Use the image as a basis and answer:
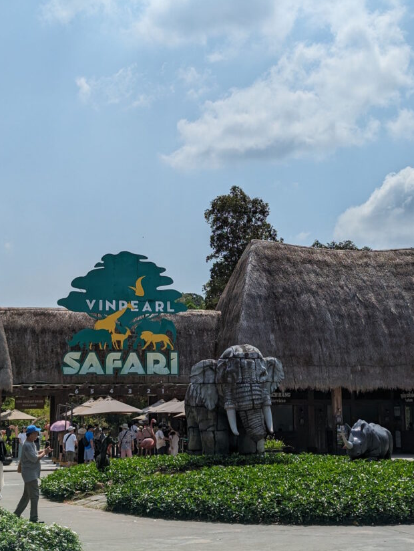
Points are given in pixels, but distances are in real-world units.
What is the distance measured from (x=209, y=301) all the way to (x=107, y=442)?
28932mm

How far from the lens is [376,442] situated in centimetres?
1718

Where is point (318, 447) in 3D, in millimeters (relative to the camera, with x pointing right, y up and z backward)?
(4401, -6761, -31013)

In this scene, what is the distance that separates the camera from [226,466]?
15.2 meters

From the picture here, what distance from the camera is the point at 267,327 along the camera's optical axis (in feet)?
95.4

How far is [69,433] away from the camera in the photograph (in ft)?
81.0

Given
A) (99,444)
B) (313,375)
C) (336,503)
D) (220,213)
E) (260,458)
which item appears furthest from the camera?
(220,213)

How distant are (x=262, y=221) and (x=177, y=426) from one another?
1474 cm

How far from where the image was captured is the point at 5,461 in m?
26.9

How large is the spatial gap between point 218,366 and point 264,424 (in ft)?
5.01

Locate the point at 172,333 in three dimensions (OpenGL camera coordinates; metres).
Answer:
(-1.39, -2.35, -32.05)

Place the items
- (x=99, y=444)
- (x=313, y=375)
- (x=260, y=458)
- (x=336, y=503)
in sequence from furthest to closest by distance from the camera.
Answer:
(x=313, y=375) → (x=99, y=444) → (x=260, y=458) → (x=336, y=503)

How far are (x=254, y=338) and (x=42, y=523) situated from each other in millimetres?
22049

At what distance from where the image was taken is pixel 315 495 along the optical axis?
1127cm

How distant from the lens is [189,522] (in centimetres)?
1136

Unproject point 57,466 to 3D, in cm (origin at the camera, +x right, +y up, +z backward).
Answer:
(-486, -622, -2593)

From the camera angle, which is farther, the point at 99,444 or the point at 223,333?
the point at 223,333

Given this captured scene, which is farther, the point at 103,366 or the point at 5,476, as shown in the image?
the point at 103,366

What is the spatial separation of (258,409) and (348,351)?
44.7 feet

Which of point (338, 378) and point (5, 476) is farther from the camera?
point (338, 378)

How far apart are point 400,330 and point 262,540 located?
71.3 feet

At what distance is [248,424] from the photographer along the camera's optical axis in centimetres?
1620

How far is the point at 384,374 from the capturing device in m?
29.0
